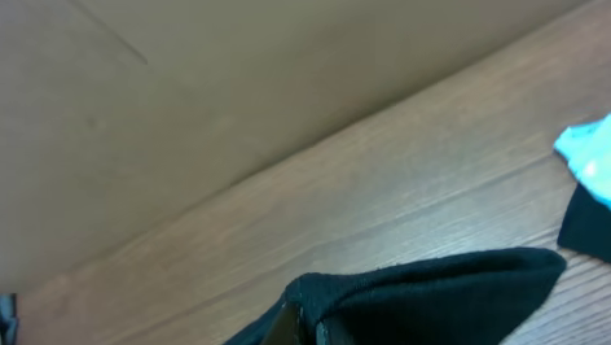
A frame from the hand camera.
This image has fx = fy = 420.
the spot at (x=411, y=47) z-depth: 550mm
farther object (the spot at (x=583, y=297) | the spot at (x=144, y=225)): the spot at (x=144, y=225)
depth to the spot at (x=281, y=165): 663mm
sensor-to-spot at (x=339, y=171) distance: 614mm
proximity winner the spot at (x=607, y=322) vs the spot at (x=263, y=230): the spot at (x=607, y=322)
